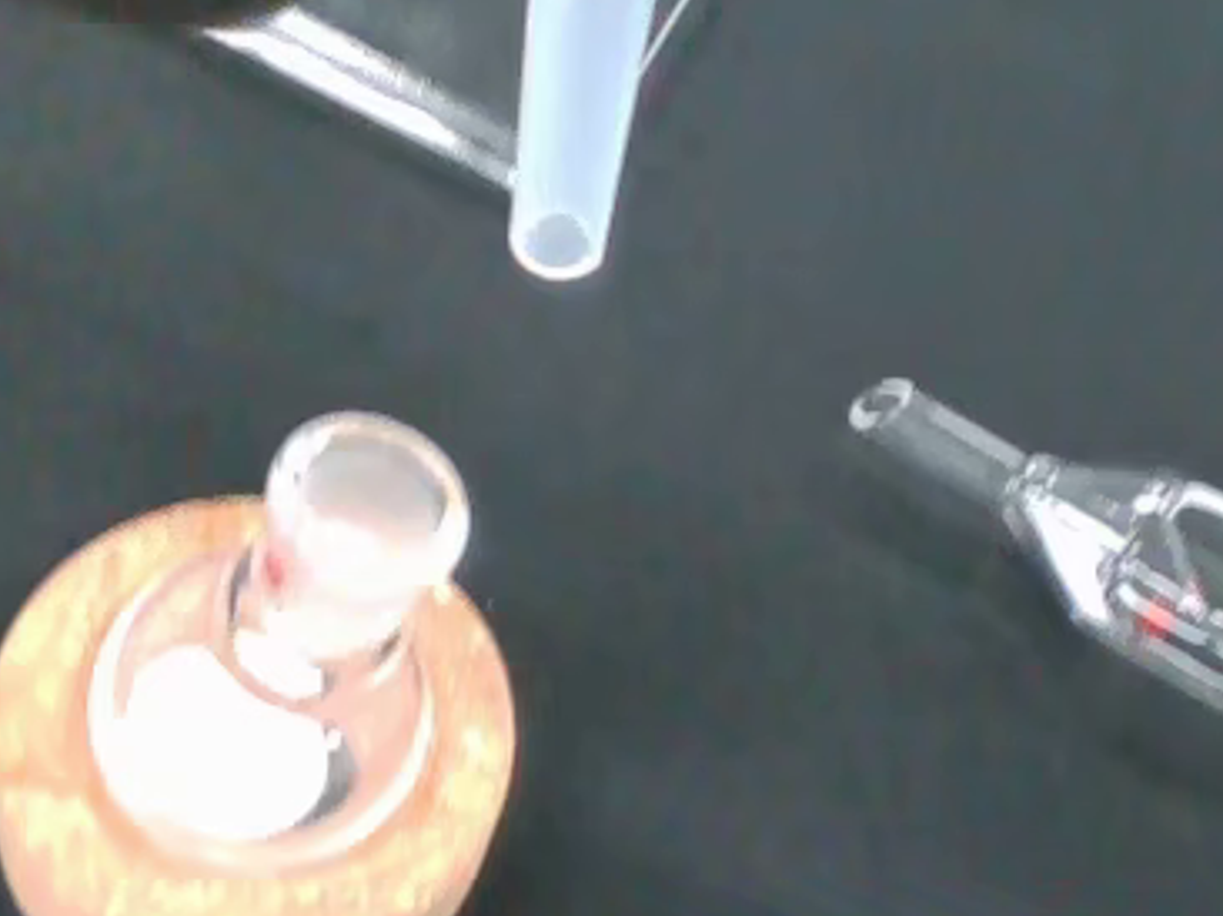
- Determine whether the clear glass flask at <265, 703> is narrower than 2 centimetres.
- No
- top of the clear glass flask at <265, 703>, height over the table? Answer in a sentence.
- The top of the clear glass flask at <265, 703> is 9.6 centimetres above the table.
